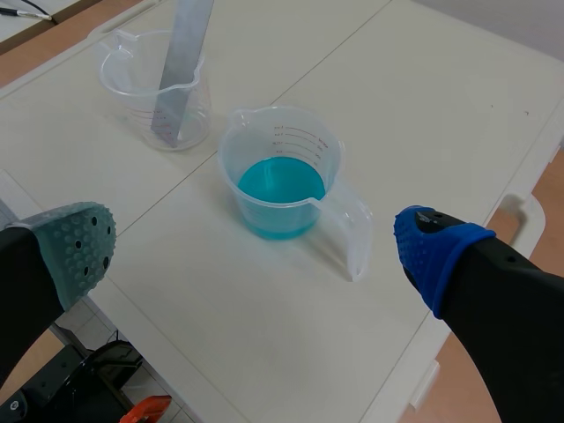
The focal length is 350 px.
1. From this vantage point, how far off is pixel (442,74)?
~42.7 cm
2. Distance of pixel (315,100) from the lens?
~40.6 cm
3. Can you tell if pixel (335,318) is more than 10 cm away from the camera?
yes
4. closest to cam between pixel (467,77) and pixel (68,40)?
pixel (467,77)
